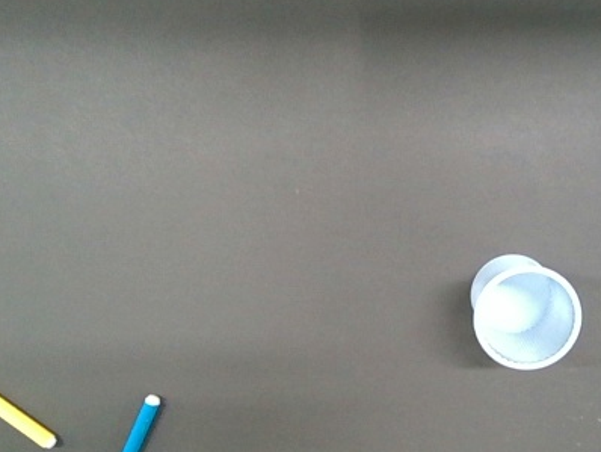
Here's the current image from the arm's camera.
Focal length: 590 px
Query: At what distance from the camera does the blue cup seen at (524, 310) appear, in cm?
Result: ~54.9 centimeters.
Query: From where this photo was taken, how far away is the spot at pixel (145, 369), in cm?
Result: ~63.8 centimeters.
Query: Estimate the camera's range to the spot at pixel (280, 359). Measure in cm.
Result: ~61.0 centimeters.
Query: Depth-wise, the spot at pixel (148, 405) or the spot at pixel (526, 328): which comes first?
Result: The spot at pixel (526, 328).
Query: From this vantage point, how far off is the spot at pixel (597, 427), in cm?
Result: ~55.3 centimeters.
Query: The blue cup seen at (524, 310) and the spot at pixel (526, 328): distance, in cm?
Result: ~1.8 centimeters.
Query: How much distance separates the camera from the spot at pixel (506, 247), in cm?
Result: ~55.9 centimeters.
